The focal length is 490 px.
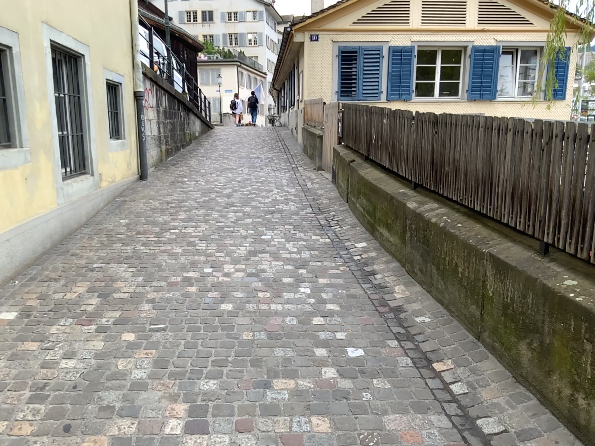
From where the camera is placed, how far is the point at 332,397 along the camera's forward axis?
2377mm

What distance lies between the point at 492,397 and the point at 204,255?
2.73 meters

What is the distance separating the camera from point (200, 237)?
497cm

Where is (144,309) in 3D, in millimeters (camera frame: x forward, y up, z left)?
(3248, -565, 977)

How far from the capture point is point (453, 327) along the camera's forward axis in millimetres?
3061

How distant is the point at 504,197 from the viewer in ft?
9.24

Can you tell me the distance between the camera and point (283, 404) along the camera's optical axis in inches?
90.9

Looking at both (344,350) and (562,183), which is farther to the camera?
(344,350)

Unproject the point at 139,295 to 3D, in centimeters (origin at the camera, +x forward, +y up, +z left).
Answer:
(348, -51, 108)

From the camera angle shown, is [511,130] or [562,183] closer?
[562,183]

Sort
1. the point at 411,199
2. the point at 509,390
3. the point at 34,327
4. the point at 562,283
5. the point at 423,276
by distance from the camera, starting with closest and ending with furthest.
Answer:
the point at 562,283 → the point at 509,390 → the point at 34,327 → the point at 423,276 → the point at 411,199

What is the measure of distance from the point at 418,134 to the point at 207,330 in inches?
92.7

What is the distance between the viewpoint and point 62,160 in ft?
15.1

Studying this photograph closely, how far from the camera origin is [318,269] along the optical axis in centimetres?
413

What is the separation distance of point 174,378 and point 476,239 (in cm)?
183

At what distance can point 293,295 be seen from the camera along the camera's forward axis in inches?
141

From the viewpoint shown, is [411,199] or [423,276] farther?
[411,199]

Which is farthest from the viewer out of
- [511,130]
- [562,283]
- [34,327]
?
[34,327]

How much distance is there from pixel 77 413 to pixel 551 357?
83.7 inches

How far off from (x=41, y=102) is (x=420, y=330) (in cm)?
356

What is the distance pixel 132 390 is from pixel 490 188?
7.48 ft

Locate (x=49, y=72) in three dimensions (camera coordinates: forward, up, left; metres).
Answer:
(4.27, 1.31, 2.11)

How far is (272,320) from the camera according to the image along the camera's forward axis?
3.15 m
